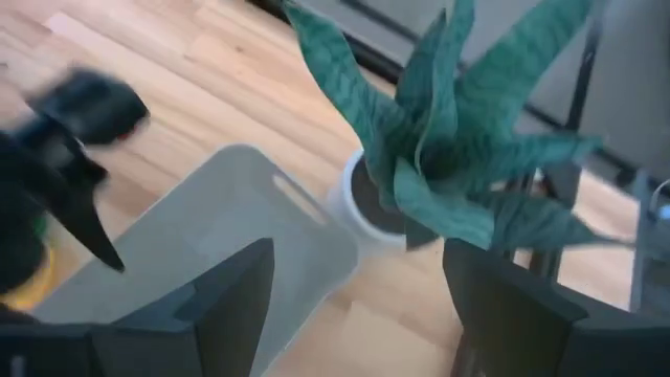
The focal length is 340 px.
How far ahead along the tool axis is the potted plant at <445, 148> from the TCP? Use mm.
113 mm.

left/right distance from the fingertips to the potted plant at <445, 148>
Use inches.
2.4 in to the right.

